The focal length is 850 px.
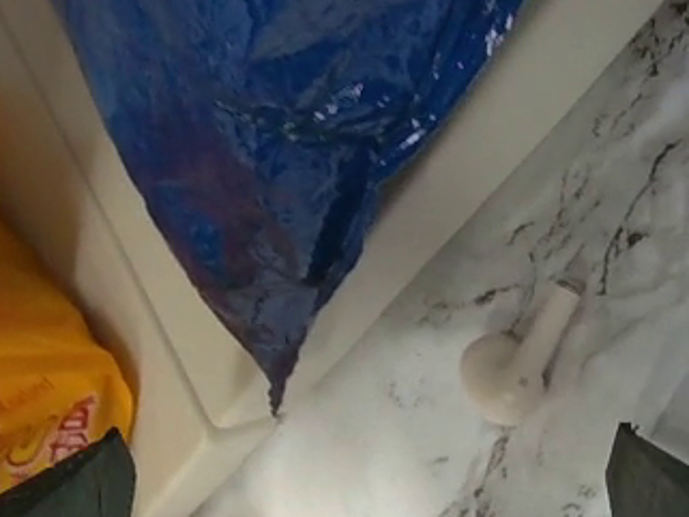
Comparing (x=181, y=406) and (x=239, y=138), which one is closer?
(x=239, y=138)

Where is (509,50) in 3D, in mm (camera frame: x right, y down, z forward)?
(23, -29, 120)

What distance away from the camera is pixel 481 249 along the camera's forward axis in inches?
6.81

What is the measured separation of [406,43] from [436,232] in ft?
0.206

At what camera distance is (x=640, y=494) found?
0.126m

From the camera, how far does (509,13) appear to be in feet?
0.316

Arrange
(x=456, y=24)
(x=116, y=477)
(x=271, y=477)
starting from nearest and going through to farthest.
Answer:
(x=456, y=24) → (x=116, y=477) → (x=271, y=477)

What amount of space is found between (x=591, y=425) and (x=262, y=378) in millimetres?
73

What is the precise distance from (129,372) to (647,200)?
0.146 meters

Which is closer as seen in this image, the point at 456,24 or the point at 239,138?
the point at 456,24

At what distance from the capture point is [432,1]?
0.098m

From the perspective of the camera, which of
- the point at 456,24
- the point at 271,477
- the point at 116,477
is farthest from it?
the point at 271,477

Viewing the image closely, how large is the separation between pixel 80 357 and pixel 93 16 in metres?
0.094

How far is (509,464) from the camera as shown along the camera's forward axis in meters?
0.175

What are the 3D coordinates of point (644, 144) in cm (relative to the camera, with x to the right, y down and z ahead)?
(5.2, -1.9, 14.4)

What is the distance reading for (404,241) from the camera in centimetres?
15.8

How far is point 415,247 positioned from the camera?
0.163 m

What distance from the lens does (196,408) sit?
20.9cm

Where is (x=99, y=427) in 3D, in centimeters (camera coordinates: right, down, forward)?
(-6.4, 4.5, 22.3)

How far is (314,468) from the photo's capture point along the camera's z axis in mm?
225

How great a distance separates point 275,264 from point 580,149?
0.193 ft

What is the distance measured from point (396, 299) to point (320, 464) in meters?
0.057

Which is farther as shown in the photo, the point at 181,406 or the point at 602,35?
the point at 181,406
